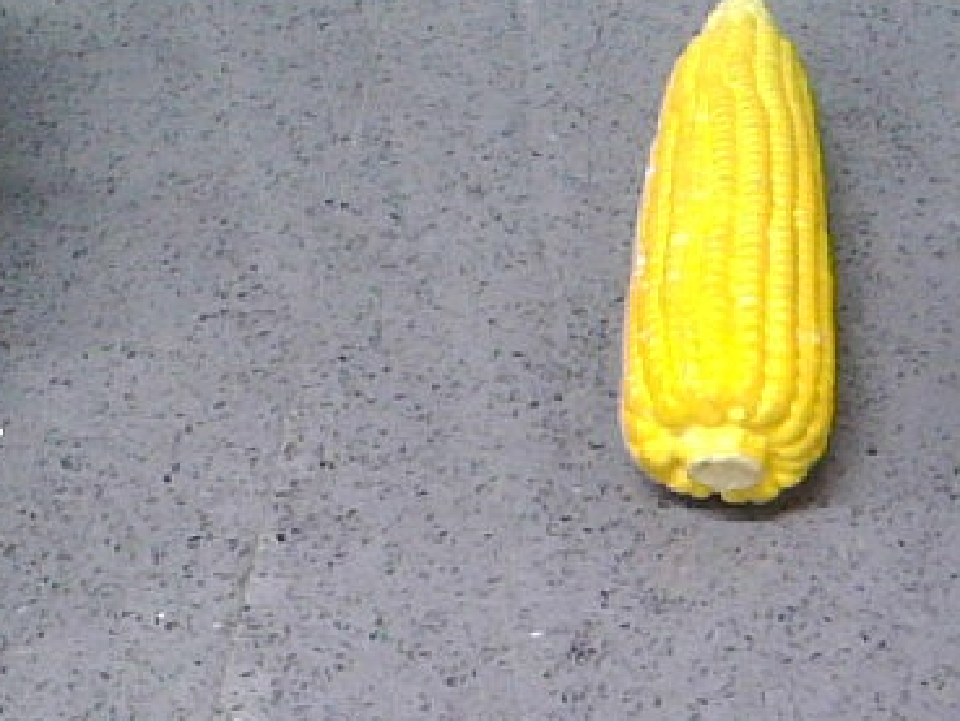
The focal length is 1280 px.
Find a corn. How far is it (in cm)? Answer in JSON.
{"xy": [734, 245], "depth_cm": 31.1}
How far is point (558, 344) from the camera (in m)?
0.358
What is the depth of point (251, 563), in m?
0.321
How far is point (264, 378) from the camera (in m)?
0.357
